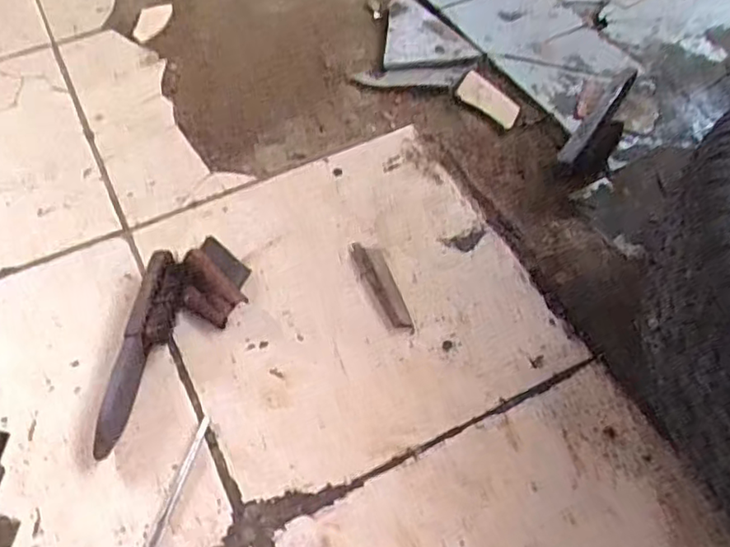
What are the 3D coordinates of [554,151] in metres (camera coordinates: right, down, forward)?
(0.247, -0.159, 0.837)

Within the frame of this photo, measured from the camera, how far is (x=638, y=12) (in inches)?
39.66

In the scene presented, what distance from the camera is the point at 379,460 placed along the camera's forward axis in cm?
62.8

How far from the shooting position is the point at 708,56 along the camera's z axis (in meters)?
0.933

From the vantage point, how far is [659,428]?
0.622 meters

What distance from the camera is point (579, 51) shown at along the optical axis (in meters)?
0.944

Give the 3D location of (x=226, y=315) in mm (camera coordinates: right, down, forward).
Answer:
(-151, 46, 704)

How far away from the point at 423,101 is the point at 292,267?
0.331m

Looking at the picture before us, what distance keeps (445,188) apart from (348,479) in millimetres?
381

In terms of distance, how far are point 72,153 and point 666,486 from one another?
805 millimetres

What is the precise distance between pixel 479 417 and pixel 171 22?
767 millimetres

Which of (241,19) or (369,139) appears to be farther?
(241,19)

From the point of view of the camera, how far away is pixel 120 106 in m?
0.905

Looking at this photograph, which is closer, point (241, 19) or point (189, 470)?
point (189, 470)

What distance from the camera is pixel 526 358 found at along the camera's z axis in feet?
2.247

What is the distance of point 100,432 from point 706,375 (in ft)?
1.797

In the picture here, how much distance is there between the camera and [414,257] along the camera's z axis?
29.82 inches

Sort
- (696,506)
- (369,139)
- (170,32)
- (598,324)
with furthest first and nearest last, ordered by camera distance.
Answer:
(170,32) > (369,139) > (598,324) > (696,506)

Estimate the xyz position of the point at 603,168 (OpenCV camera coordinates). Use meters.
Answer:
(0.298, -0.131, 0.804)

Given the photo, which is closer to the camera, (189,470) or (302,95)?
(189,470)

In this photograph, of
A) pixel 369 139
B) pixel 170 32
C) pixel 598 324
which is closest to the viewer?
pixel 598 324

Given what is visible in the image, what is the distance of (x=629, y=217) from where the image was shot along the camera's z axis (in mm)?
773

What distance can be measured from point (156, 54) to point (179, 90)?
91 mm
